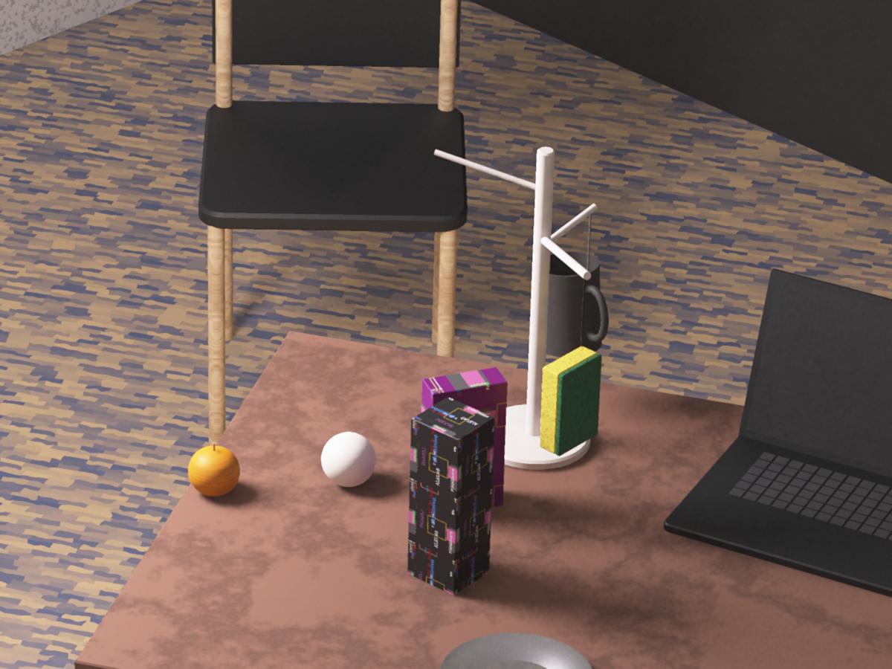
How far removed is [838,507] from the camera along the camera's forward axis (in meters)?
4.79

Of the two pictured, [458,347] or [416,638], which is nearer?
[416,638]

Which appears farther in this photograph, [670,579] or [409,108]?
[409,108]

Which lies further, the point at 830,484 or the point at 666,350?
the point at 666,350

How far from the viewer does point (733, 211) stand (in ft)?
24.37

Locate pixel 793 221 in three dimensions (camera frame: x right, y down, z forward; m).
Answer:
(0.653, -0.211, 7.398)

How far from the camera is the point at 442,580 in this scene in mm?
4626

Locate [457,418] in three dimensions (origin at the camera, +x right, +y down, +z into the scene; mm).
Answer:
(13, 97, 4558)

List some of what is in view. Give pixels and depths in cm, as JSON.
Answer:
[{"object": "box", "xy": [450, 495], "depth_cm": 456.1}, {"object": "mug", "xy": [571, 306], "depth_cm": 489.6}]

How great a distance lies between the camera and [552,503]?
4.80 meters

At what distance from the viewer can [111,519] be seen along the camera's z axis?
6.44 m

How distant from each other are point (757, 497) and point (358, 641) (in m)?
0.57

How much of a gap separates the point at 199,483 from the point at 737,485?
65.8 centimetres

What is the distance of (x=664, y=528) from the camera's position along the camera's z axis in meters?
4.75

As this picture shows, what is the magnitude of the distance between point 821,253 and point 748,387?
2.40 meters

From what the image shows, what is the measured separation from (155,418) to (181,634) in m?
2.20

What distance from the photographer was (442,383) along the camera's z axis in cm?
470.5

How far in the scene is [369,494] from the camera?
4813 mm
